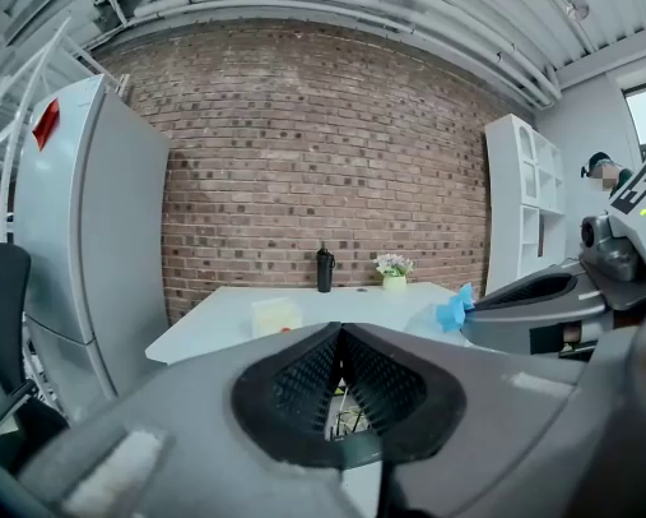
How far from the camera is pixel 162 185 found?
753 mm

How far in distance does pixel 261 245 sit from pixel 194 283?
1.404 ft

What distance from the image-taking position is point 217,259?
0.931 meters

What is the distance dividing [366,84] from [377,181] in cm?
63.7

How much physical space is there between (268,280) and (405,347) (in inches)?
38.11

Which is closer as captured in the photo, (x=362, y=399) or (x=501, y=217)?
(x=362, y=399)

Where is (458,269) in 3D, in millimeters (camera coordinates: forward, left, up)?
(1149, -922, -98)

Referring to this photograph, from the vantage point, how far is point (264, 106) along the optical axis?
821 millimetres

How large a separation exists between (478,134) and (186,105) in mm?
2016

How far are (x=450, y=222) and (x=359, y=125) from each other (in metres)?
0.840

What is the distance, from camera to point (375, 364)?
76 mm

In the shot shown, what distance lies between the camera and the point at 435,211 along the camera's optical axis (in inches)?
41.51

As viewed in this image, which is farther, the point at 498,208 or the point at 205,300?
the point at 498,208

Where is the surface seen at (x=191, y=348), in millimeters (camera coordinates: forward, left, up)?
(440, 340, -242)

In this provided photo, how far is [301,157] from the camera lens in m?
0.900

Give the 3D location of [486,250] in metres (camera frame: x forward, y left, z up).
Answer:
(1.170, -1.226, 0.026)

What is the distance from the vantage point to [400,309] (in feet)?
2.450

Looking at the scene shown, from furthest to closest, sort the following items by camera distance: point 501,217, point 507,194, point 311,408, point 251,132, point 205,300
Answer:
point 501,217, point 507,194, point 251,132, point 205,300, point 311,408

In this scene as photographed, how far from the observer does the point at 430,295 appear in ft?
2.872

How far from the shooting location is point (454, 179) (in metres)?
1.041

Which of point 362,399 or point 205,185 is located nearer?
point 362,399

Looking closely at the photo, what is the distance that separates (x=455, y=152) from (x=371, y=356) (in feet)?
4.901

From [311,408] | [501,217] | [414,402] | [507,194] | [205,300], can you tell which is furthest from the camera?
[501,217]
